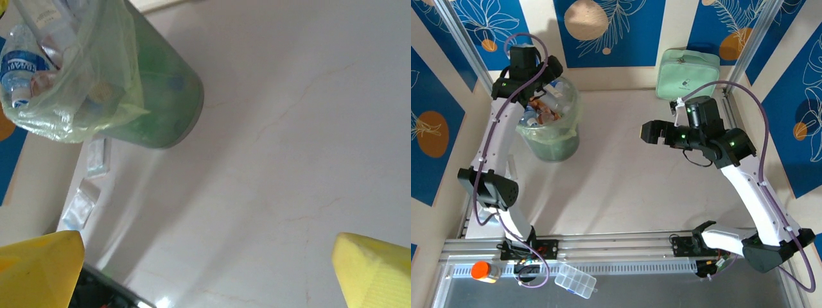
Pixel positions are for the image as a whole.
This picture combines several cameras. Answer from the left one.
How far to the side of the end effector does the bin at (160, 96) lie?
80mm left

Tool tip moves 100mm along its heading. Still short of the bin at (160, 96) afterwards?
yes

